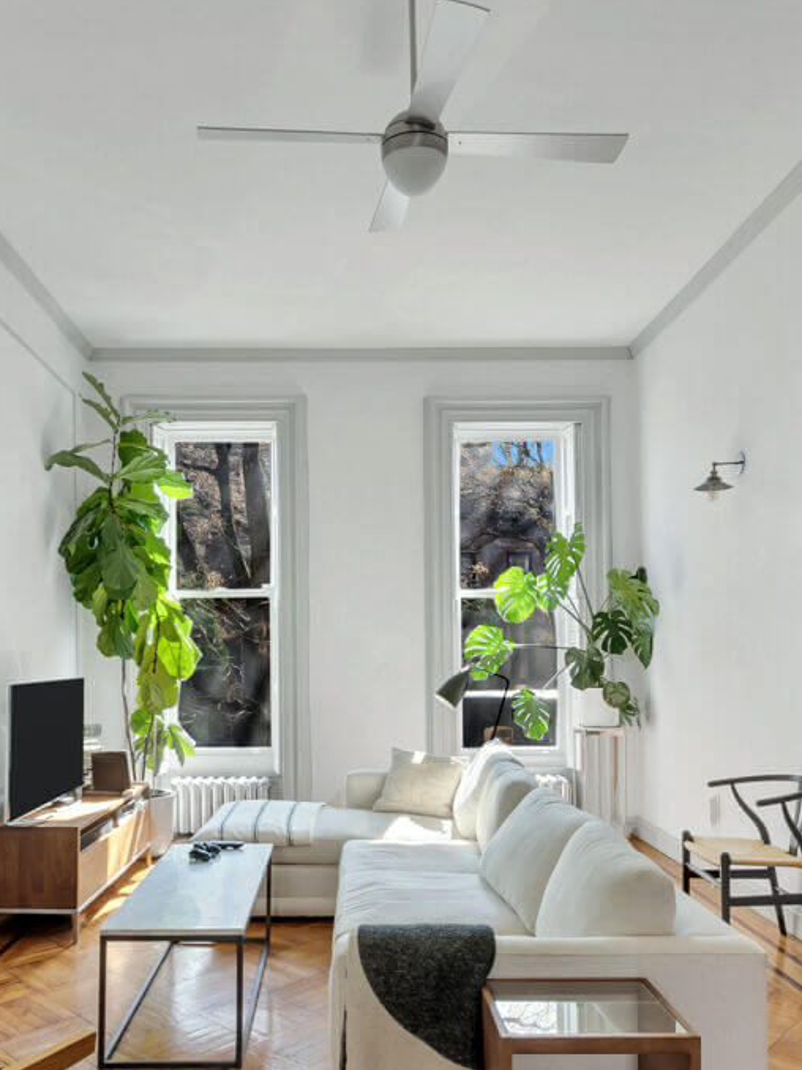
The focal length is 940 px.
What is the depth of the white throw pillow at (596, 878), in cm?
233.0
